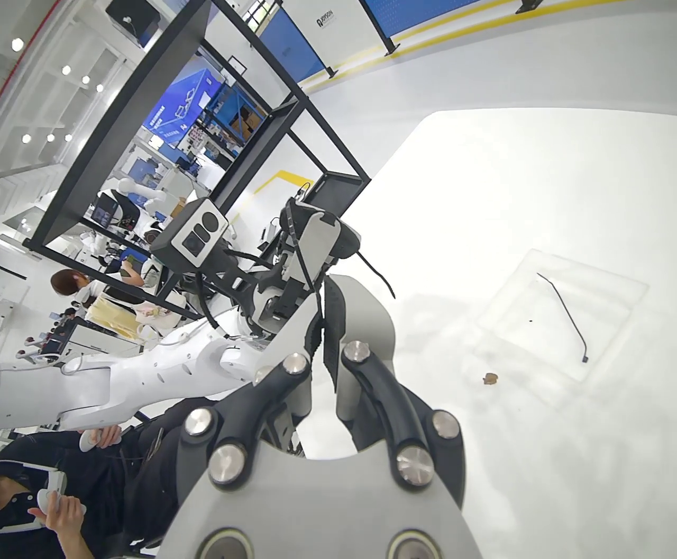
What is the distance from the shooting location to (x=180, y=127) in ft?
10.771

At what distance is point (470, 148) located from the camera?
0.411 meters

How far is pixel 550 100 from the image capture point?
3.686 ft

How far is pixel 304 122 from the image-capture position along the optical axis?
3.508 metres

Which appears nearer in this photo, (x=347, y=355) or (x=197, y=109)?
(x=347, y=355)

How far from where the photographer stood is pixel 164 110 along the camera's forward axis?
125.45 inches

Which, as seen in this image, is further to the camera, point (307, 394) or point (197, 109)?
point (197, 109)

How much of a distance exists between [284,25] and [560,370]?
16.044ft

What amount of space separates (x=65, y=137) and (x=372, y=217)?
19.585 ft

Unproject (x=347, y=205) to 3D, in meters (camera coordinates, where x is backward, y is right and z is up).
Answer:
(-0.919, 0.056, 0.266)

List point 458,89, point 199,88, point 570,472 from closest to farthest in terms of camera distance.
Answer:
1. point 570,472
2. point 458,89
3. point 199,88

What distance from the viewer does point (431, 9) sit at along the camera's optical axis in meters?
2.071

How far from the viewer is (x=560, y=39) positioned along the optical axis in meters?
1.246

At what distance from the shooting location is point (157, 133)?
130.57 inches

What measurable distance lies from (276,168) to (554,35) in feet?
8.957

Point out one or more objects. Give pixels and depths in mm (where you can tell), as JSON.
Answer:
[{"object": "clear tray", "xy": [612, 296]}, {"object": "spare tie", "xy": [569, 313]}, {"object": "small brown scrap", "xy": [491, 379], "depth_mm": 250}]

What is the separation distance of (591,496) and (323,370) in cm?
31.1

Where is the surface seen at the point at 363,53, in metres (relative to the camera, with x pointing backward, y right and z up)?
(-3.053, 0.400, 2.847)
